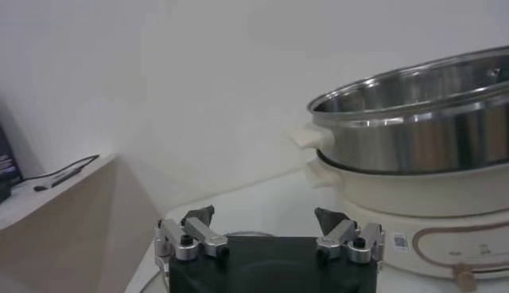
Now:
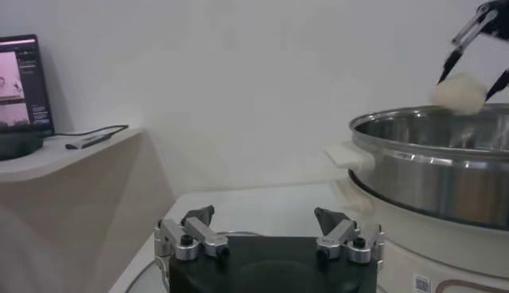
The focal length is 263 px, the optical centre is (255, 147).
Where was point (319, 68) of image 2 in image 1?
[275, 59]
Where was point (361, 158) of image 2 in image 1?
[321, 135]
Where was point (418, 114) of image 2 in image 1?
[370, 84]
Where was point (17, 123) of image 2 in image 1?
out of view
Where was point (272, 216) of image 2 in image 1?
[260, 211]
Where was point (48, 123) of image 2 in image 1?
[15, 171]
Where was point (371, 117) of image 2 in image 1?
[328, 96]
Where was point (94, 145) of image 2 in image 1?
[64, 181]
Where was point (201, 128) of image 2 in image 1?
[174, 142]
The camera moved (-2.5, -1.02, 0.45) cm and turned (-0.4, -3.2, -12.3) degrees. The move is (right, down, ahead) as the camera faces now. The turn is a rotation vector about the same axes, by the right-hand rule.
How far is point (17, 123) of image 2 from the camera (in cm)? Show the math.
Same point in image 1: out of view, so can't triangulate
Depth by eye ≈ 67.7 cm
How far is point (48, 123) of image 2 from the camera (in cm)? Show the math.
Same point in image 1: (15, 171)
Lens distortion: small
With the camera's turn undone = (15, 171) rotated by (0.4, 3.2, 12.3) degrees = (41, 120)
Parallax in x = 41 - 48 = -7 px, too small to triangulate
Depth by eye ≈ 68.3 cm
